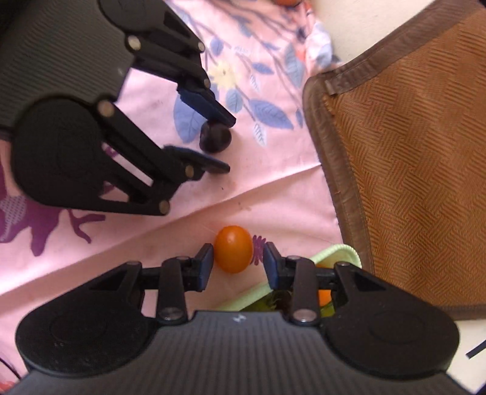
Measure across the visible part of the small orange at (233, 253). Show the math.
Real size ~ 3.3 cm
Opposite edges: (232, 225), (234, 273)
Apparent size = sqrt((234 - 232)**2 + (273 - 225)**2) = 48 px
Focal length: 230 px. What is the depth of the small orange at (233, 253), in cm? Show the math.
Distance from the camera = focal length * real size / apparent size = 230 * 3.3 / 48 = 15.8 cm
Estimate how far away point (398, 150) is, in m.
0.23
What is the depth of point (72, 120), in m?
0.07
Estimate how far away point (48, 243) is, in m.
0.12
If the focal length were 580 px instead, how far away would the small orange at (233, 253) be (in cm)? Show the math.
Distance from the camera = focal length * real size / apparent size = 580 * 3.3 / 48 = 39.9 cm
